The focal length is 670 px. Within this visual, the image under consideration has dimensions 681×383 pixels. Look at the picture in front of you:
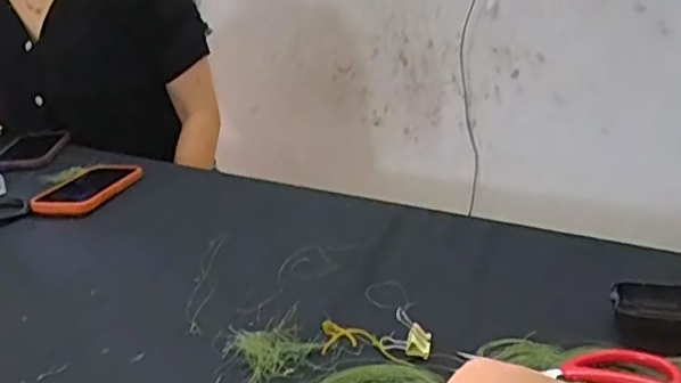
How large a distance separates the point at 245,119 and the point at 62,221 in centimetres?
112.3

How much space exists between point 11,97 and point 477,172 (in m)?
0.868

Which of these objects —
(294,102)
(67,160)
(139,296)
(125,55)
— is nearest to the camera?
(139,296)

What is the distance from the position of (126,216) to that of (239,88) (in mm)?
1098

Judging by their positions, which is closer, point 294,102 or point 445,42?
point 445,42

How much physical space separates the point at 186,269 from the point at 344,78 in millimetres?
1002

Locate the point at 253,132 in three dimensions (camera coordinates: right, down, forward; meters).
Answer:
(-0.239, -0.161, 1.839)

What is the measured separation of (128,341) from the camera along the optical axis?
20.01 inches

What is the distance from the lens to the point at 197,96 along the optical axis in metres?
1.111

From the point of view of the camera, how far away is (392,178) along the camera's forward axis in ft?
5.129

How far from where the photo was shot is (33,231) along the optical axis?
71.0 centimetres

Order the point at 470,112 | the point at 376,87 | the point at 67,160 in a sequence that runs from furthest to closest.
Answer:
1. the point at 376,87
2. the point at 470,112
3. the point at 67,160

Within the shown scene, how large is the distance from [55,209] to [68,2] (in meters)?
0.452

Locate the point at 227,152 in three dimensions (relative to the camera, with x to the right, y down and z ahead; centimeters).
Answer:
(-32.4, -11.2, 191.7)

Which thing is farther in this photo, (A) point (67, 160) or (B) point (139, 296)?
(A) point (67, 160)

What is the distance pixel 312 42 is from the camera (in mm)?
1578

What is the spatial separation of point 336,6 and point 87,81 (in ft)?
2.018

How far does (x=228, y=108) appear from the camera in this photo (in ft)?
6.089

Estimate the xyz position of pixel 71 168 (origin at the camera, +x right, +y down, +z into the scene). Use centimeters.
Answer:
(-36.4, -3.2, 90.7)

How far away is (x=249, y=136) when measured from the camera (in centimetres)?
185.2

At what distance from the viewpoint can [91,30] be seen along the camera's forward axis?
1.078 m

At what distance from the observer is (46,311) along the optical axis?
55.8 centimetres

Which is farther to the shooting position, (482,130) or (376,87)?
(376,87)
